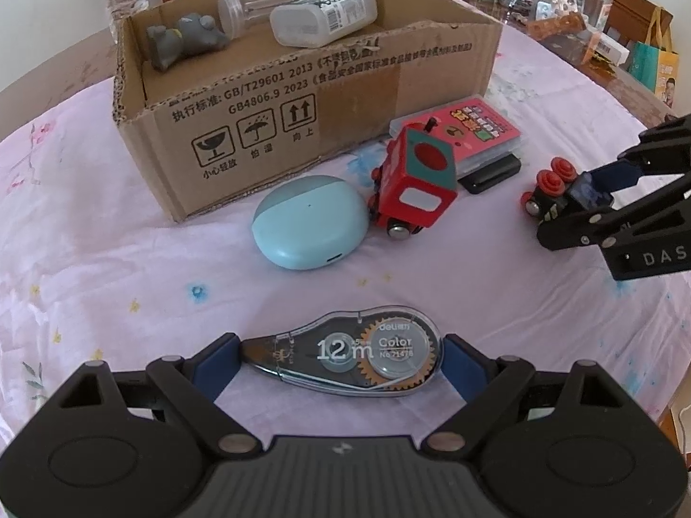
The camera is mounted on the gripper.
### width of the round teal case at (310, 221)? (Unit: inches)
Around 2.3 inches

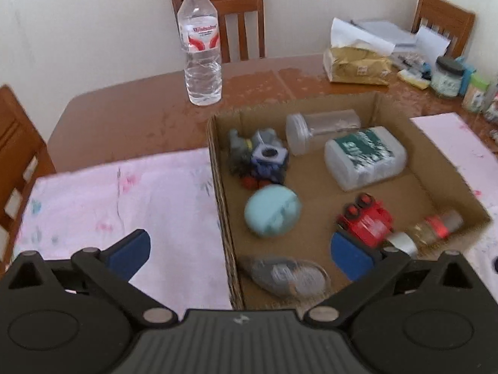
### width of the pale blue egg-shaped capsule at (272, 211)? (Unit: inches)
Around 2.2 inches

